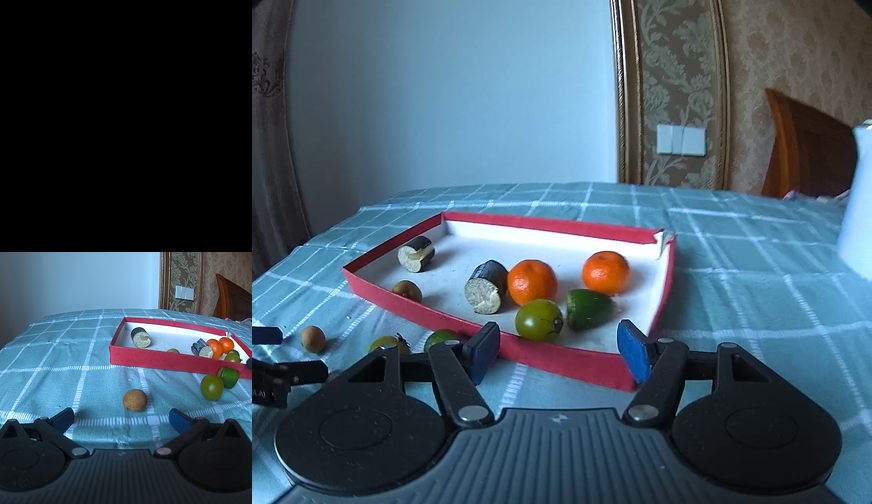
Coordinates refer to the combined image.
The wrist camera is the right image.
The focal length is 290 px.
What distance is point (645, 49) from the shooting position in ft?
2.22

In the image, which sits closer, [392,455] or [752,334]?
[392,455]

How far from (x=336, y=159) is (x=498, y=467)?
3.871 ft

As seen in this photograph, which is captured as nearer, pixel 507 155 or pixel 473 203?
pixel 473 203

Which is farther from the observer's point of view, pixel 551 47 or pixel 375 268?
pixel 551 47

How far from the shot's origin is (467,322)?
0.19 m

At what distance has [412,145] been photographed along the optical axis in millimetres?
825

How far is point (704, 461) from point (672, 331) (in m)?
0.19

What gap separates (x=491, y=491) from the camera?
3.5 centimetres

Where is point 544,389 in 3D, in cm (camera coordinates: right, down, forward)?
(-0.9, 8.6, 17.7)

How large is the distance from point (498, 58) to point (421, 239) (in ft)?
2.37

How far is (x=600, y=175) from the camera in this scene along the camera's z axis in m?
0.92

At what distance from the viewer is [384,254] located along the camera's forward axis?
0.32 meters

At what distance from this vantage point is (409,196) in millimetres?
681

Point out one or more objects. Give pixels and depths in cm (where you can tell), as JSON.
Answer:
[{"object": "tray", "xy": [562, 355], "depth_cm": 16.9}, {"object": "small brown fruit", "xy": [406, 291]}, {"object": "green tomato", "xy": [540, 319], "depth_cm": 19.9}, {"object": "white jug", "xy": [856, 217]}]

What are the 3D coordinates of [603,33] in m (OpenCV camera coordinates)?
(0.139, -0.710, 0.708)

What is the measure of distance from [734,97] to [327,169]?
1.54 m

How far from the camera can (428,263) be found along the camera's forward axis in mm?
334
